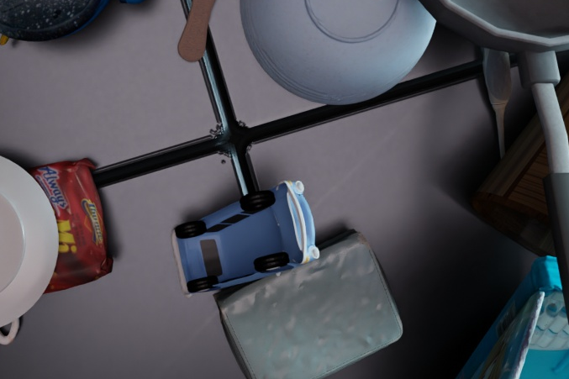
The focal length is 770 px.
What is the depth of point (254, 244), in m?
0.53
